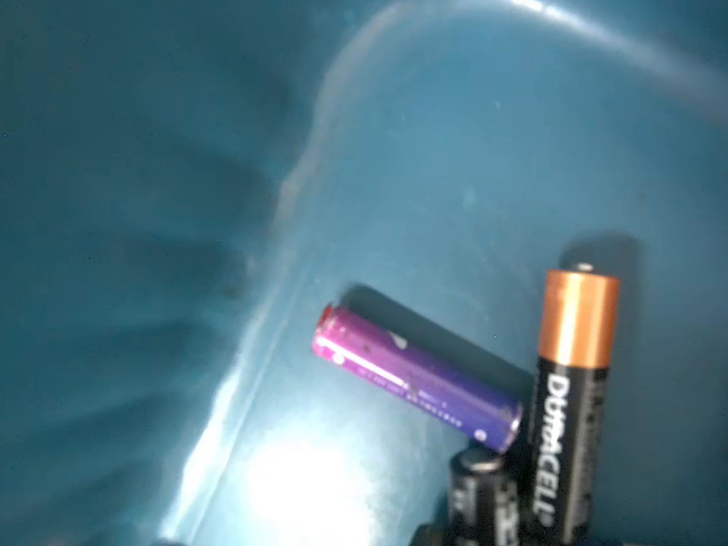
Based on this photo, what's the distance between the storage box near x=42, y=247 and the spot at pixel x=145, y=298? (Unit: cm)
2.0 cm
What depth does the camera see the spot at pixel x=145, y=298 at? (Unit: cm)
8.4 cm
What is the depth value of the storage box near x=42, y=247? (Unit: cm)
6.6 cm
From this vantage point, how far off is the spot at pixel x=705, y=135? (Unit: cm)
7.7 cm
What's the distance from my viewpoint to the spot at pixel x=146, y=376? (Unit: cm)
9.3 cm
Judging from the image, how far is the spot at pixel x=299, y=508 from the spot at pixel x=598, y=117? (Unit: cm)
10.1 cm
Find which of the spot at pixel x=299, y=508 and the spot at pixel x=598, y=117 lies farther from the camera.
The spot at pixel x=299, y=508
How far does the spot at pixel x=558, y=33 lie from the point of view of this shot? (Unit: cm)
8.4 cm
